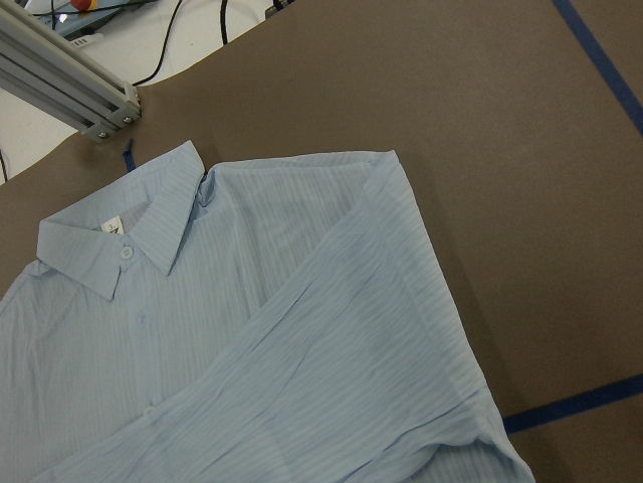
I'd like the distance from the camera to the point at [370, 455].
30.7 cm
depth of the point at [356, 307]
34.1 cm
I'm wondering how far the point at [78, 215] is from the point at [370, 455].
37.3 cm
